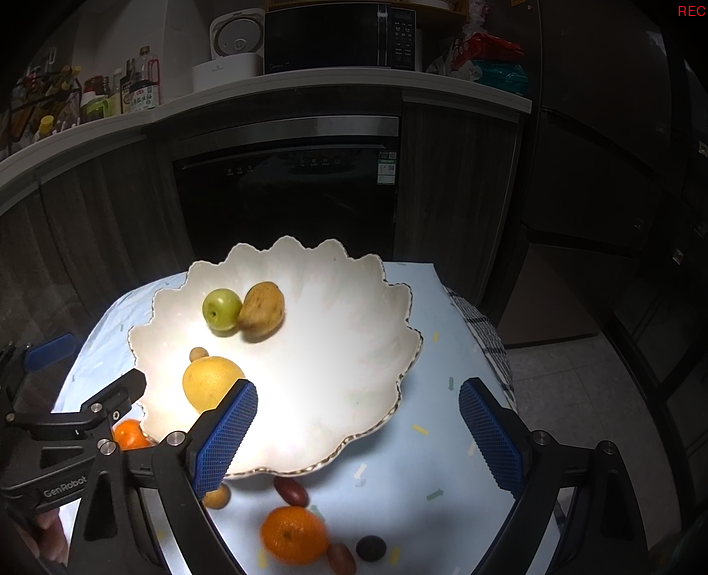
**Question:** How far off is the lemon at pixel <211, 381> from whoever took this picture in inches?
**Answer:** 7.4 in

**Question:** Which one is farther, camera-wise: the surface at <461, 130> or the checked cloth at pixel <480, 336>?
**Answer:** the surface at <461, 130>

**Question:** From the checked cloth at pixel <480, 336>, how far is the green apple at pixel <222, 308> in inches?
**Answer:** 11.7 in

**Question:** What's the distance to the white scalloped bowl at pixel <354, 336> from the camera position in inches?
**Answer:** 11.4 in

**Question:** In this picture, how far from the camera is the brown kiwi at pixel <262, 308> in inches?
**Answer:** 11.0 in

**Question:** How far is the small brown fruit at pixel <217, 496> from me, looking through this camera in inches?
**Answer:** 5.8 in

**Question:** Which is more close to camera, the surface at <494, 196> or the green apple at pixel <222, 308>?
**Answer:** the green apple at pixel <222, 308>

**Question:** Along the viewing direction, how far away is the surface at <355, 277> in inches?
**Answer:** 12.2 in

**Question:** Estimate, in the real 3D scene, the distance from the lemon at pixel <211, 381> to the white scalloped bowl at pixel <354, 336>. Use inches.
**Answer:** 6.1 in

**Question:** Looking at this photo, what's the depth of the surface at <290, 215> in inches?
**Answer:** 26.5 in

